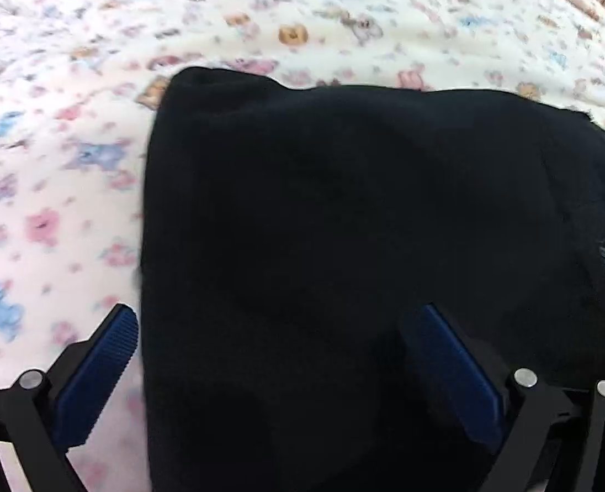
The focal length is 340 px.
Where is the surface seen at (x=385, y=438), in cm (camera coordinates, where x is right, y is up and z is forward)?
(3.3, -7.6, 11.4)

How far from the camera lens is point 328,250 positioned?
0.14 m

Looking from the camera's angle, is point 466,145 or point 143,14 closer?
point 466,145

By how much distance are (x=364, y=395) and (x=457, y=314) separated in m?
0.05

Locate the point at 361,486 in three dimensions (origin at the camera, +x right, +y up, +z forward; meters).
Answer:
(0.025, -0.095, 0.107)

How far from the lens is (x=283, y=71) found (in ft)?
0.73

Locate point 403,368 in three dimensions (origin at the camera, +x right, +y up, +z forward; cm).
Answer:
(4.0, -4.9, 12.4)

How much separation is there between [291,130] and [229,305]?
8.0cm

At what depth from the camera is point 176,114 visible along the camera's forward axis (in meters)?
0.15

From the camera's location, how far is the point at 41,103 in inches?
8.19

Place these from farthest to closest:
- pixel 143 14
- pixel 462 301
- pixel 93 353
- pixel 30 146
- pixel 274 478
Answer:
pixel 143 14
pixel 30 146
pixel 462 301
pixel 274 478
pixel 93 353

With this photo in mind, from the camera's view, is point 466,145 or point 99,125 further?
point 99,125

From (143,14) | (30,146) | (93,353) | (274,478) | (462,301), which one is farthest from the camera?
(143,14)

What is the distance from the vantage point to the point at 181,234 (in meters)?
0.14

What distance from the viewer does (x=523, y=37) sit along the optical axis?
285 mm

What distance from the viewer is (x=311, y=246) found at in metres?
0.14

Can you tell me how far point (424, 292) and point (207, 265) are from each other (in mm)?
92

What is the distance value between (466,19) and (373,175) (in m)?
0.32

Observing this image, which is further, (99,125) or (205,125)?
(99,125)

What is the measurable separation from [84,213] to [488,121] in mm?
235

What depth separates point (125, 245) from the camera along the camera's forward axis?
0.534 ft

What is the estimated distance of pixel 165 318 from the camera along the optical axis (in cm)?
13.3

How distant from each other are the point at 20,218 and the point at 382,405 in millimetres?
231
